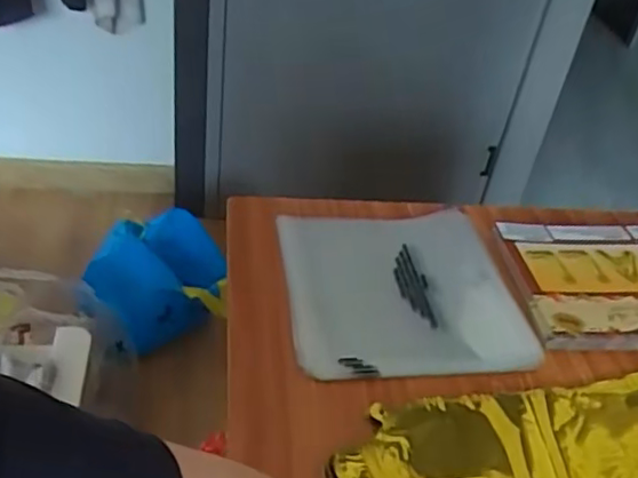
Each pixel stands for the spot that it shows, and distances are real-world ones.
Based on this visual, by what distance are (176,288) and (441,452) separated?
37.65 inches

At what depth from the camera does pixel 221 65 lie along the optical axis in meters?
1.828

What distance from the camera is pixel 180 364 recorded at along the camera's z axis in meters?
1.402

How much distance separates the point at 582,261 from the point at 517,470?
0.265m

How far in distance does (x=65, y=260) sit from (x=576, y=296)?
1.436 m

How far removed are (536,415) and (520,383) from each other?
32 mm

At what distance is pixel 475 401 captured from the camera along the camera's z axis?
1.776ft

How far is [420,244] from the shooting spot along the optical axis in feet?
2.229

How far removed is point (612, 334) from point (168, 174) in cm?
147.3

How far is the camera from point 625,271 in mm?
682

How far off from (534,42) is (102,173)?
1149 mm

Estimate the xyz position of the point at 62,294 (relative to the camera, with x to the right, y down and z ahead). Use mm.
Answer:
(-528, 114, 1398)

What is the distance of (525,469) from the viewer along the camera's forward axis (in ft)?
1.633

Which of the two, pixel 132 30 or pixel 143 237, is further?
pixel 132 30

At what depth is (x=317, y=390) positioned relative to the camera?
1.795 ft

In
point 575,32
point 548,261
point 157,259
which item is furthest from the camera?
point 575,32

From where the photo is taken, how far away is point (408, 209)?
759mm

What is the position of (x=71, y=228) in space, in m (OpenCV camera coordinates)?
(-0.638, -0.028, 1.753)

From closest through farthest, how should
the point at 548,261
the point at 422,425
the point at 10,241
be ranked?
the point at 422,425 < the point at 548,261 < the point at 10,241

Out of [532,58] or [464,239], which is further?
[532,58]

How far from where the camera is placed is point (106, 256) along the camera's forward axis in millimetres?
1390

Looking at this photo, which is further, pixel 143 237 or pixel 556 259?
pixel 143 237

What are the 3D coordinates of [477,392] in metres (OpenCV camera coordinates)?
(0.128, 0.125, 0.552)
